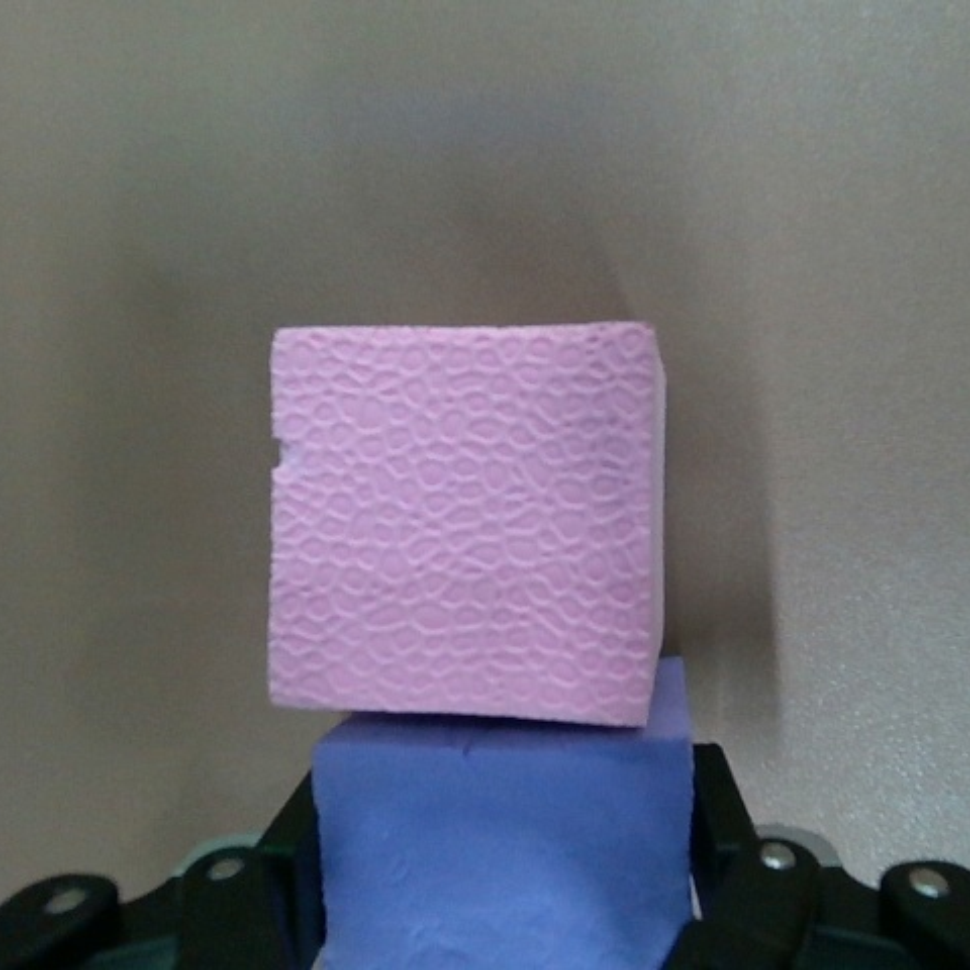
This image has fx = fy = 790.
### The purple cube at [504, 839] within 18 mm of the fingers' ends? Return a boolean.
false

